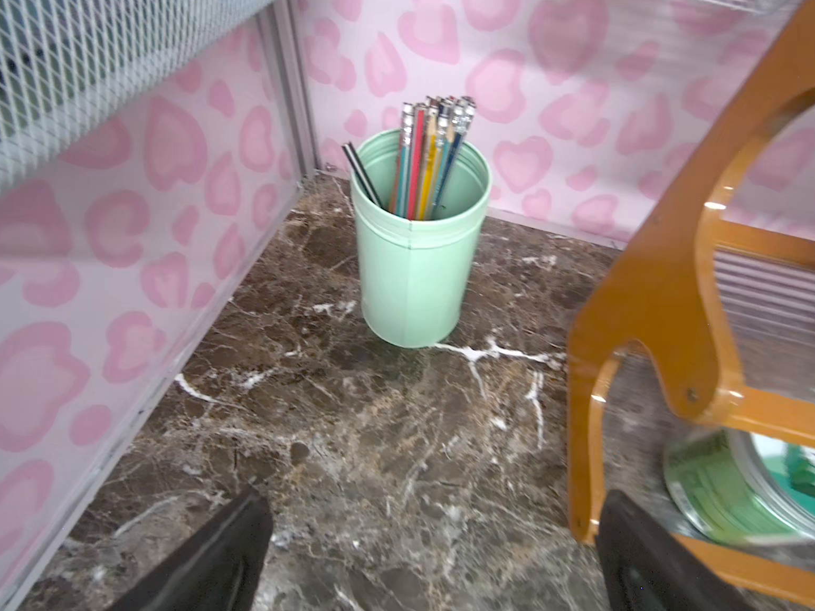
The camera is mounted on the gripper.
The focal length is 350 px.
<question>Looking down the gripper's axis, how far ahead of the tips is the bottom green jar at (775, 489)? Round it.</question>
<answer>0.08 m</answer>
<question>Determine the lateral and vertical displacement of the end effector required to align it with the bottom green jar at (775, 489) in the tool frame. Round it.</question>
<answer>0.20 m right, 0.10 m down</answer>
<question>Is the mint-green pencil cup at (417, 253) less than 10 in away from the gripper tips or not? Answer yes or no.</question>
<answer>yes</answer>
